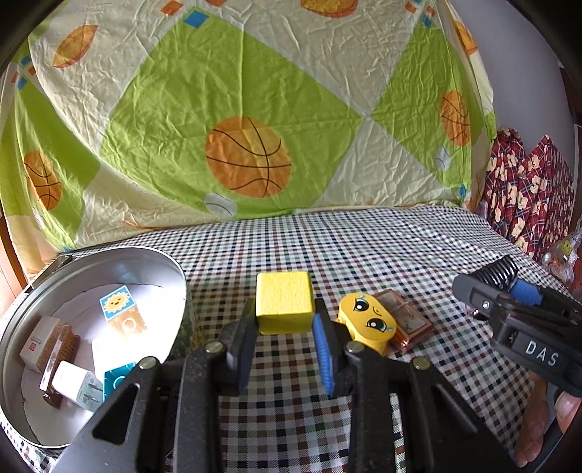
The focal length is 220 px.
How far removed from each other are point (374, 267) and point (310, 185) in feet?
0.714

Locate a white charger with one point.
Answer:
(78, 389)

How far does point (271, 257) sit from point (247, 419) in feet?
0.754

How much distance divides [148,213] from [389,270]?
1.507 ft

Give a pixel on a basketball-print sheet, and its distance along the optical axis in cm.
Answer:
(247,109), 32.8 cm

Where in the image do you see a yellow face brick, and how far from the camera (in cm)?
[367,322], 16.9 cm

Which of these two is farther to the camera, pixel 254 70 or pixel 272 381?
pixel 254 70

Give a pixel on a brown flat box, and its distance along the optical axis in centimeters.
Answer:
(407,322), 17.8 centimeters

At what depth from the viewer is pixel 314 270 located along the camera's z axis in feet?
0.965

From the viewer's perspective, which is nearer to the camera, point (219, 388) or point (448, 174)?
point (219, 388)

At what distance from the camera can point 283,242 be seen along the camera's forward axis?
1.205 ft

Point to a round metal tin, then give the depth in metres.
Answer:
(152, 260), 0.226 metres

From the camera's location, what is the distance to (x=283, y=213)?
18.05 inches

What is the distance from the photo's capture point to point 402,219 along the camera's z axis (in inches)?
16.77

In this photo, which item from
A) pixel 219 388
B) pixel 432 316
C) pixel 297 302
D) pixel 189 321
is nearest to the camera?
pixel 219 388

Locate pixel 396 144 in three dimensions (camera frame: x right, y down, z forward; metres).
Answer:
(0.246, -0.229, 0.407)

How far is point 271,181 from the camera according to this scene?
406 mm

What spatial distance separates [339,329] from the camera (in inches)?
3.49

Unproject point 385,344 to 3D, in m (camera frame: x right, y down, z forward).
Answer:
(0.081, 0.076, 0.152)

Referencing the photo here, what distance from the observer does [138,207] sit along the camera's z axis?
0.388 meters

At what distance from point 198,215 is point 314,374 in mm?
381

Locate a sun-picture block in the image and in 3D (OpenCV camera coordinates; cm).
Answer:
(121, 313), at (-13.0, 5.1, 13.7)

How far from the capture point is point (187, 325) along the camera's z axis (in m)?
0.136
